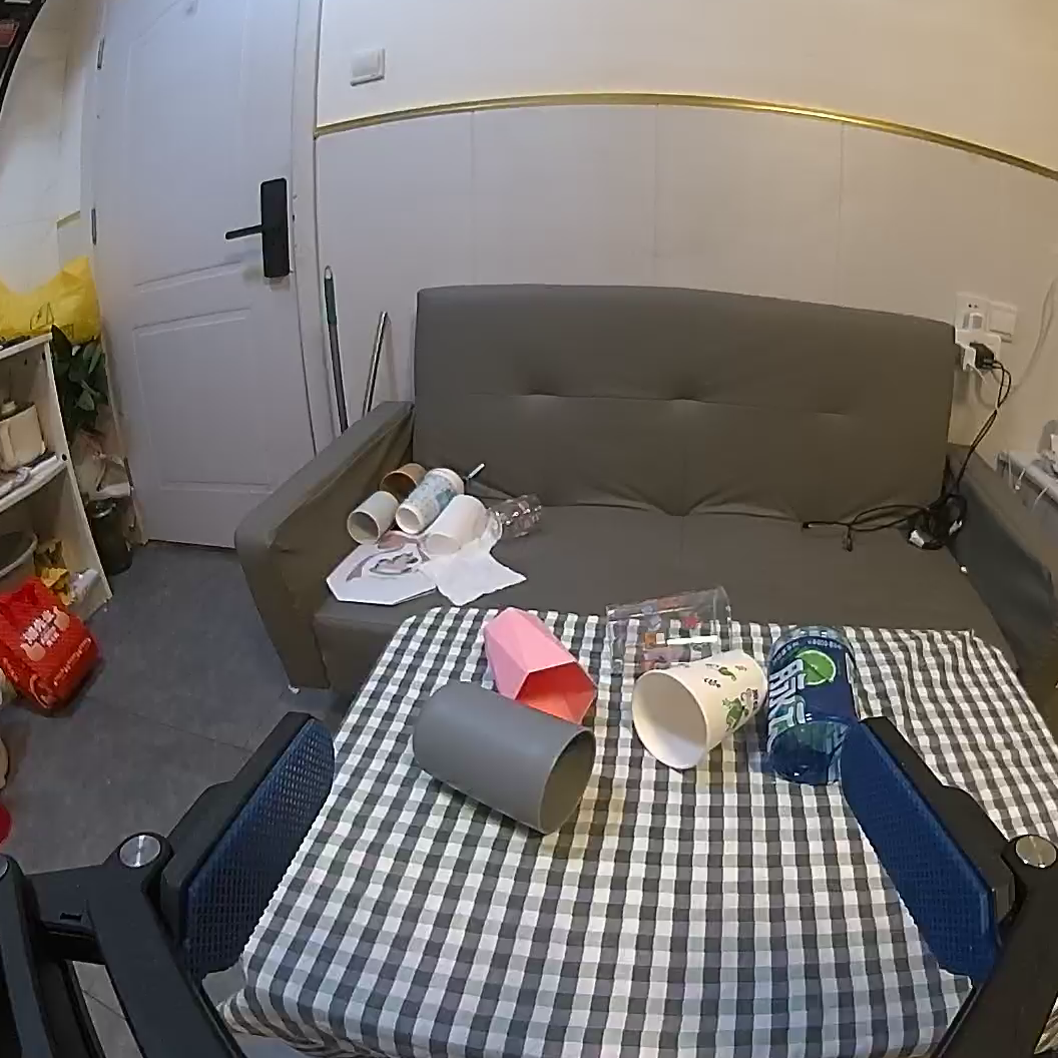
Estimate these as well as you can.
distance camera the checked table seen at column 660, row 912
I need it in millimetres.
311mm, roughly.
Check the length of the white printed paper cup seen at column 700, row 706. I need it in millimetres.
Somewhere around 96mm.
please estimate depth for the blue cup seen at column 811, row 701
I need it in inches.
I'd say 15.1in.
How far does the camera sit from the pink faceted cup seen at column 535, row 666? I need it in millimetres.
421mm, roughly.
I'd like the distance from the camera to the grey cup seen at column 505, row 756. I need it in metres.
0.344m, roughly.
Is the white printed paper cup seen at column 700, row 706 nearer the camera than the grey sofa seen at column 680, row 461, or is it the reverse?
The white printed paper cup, by the look of it.
